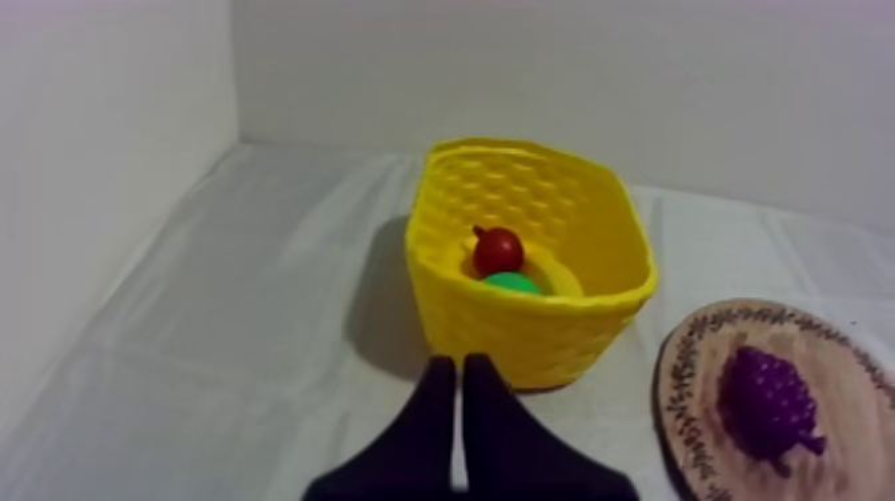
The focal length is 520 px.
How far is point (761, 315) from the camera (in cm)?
48.9
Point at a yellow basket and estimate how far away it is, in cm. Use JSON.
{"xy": [514, 185], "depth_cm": 54.6}
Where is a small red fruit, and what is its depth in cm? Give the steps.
Location: (498, 255)
Endpoints: (474, 251), (522, 251)
Apparent size = 522 - 474 = 48 px
Actual size ≈ 4.7 cm
Distance from the camera = focal length · actual size / apparent size = 520 · 4.7 / 48 = 50.9 cm
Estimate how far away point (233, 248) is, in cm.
53.3
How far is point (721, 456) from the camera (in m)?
0.348
